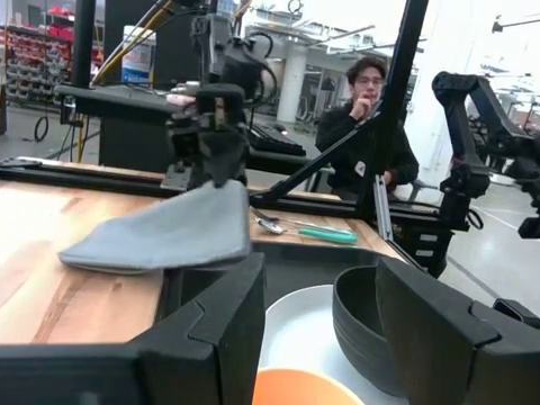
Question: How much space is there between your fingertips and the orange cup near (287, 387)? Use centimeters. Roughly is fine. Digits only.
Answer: 15

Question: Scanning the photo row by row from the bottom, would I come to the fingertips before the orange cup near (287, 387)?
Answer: no

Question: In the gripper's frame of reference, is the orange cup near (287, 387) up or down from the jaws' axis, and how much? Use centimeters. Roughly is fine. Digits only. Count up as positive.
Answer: -13

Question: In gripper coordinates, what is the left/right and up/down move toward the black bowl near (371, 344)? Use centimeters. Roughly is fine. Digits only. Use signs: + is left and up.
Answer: -5, -14

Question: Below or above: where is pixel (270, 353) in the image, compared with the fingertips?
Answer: below

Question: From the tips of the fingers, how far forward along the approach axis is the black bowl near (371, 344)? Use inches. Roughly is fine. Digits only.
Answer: 5

